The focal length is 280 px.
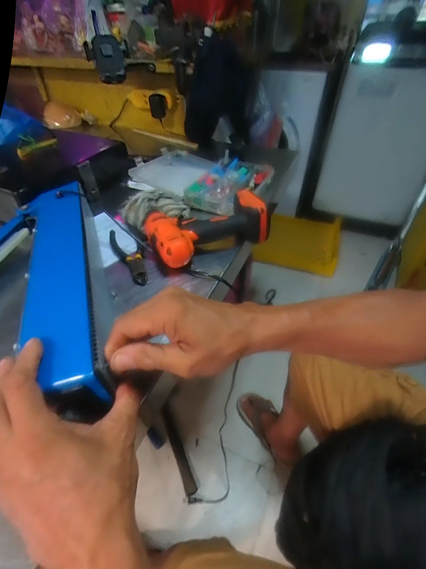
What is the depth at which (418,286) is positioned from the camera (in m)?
1.393

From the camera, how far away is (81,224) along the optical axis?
0.373 meters

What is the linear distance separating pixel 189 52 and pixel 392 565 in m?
0.949

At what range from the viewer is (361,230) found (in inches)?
73.68

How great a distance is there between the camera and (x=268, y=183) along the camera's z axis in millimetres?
606

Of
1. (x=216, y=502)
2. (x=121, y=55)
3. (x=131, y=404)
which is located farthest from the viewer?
(x=216, y=502)

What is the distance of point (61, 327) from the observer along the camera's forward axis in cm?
25.1

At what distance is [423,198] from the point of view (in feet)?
4.877

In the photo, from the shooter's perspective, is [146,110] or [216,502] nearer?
[216,502]

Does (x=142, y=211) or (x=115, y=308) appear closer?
(x=115, y=308)

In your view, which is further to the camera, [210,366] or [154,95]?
[154,95]

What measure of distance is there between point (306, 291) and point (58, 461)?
1.399 m

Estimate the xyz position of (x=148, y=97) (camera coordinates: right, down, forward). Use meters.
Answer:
(-0.186, -0.537, 0.809)

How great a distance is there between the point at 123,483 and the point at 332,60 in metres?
1.966

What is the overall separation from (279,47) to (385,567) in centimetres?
188.1

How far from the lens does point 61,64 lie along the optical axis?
81.9 centimetres

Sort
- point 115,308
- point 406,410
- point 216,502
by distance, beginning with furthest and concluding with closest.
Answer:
point 216,502
point 406,410
point 115,308

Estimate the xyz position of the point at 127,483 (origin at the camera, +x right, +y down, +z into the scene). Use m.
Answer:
(-0.059, 0.137, 0.194)

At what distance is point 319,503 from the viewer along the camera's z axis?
0.353 metres

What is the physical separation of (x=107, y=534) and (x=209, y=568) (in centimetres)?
28.0

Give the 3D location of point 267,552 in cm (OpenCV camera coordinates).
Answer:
(14.2, 69.3, 72.8)

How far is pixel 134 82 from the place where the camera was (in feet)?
2.683

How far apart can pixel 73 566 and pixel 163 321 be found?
0.151m
